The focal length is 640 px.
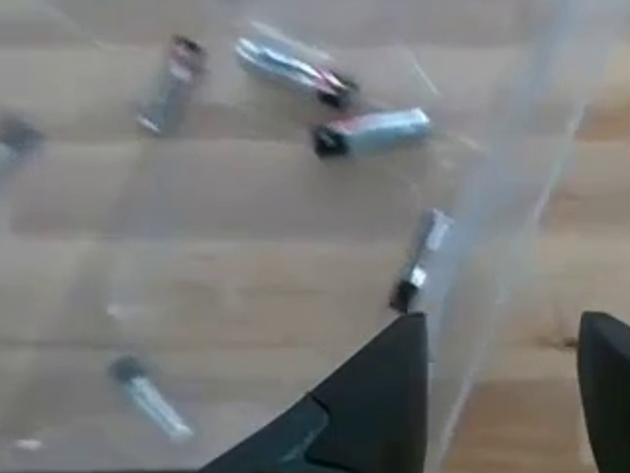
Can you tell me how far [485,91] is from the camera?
27.6cm

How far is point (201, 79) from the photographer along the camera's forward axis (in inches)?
12.02

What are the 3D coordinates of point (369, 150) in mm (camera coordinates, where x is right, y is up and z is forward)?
(25, 38, 284)

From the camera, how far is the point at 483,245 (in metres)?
0.267

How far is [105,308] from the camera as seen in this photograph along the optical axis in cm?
30.0

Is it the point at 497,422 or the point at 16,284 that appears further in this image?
the point at 16,284

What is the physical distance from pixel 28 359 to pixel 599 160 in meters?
0.261

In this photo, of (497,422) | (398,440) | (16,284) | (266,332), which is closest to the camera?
(398,440)

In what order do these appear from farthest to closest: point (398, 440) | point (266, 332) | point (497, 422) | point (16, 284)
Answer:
point (16, 284) > point (266, 332) > point (497, 422) > point (398, 440)

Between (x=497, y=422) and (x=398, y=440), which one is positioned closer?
(x=398, y=440)

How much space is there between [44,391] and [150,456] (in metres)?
0.054

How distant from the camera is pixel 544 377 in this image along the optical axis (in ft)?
0.837

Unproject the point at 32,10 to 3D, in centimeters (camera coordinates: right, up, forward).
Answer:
(-12.7, 10.5, 32.8)

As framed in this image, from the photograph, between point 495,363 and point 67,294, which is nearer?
point 495,363

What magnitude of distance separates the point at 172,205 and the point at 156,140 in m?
0.031

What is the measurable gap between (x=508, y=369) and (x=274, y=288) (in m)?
0.106

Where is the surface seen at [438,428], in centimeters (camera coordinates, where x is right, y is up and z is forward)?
(5.1, -8.0, 26.2)

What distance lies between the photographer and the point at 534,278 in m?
0.261

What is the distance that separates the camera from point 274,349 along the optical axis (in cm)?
28.1

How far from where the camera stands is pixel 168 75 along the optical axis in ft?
1.014

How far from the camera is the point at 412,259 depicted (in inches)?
10.75

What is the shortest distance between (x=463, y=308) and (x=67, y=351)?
170 mm
